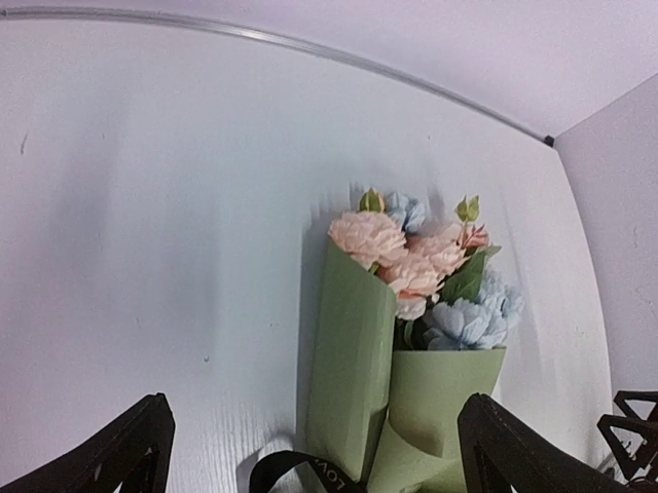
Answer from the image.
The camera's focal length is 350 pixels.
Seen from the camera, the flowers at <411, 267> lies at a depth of 29 cm.
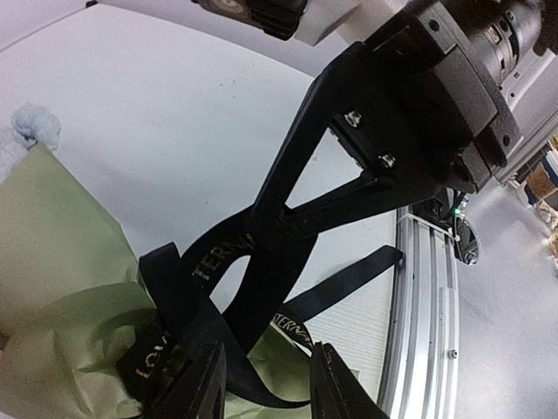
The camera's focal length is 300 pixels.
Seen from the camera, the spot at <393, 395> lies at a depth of 22 cm.
